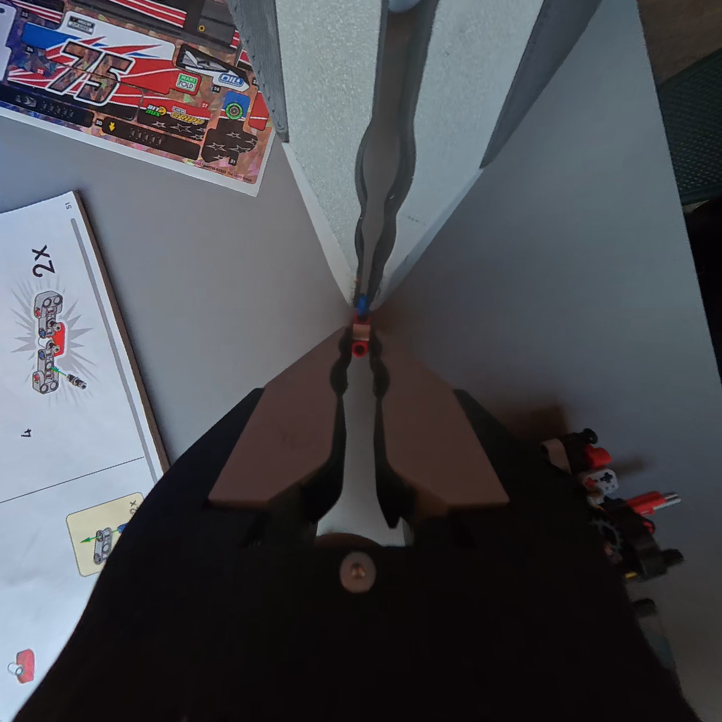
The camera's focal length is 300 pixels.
Depth comparison of point (440, 60) and point (14, 475): the farther is point (14, 475).
Measured point to point, point (440, 60) and point (633, 167) are 5.9 inches apart.
Along the camera's viewing axis, point (216, 283) is 6.0 inches out.
Point (661, 543) appears at a camera distance of 6.3 inches.
Judging by eye, point (633, 167) is 6.2 inches from the camera.
The z-distance from the camera to point (137, 441) is 5.8 inches.
